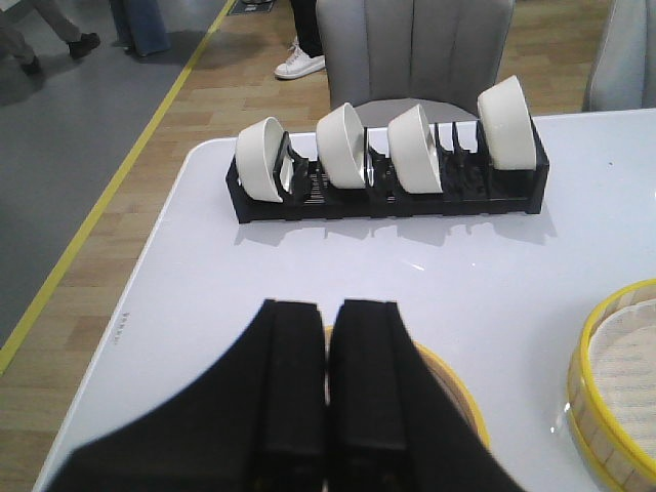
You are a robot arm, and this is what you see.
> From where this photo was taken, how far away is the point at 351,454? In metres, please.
0.07 metres
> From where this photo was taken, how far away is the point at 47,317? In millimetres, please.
1732 millimetres
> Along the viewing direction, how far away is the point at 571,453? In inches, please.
17 inches
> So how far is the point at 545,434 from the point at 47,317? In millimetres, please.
1732 millimetres
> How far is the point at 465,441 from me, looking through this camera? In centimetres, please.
7 centimetres
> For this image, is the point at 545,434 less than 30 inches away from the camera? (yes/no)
yes
